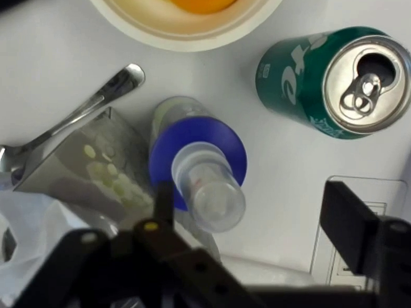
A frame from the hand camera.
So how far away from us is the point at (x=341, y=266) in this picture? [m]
0.392
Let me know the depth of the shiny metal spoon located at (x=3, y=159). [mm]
307
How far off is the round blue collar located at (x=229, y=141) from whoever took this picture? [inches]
8.1
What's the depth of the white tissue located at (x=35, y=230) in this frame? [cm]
20.4
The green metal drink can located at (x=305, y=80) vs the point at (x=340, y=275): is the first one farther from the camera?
no
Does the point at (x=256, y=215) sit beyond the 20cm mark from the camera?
yes
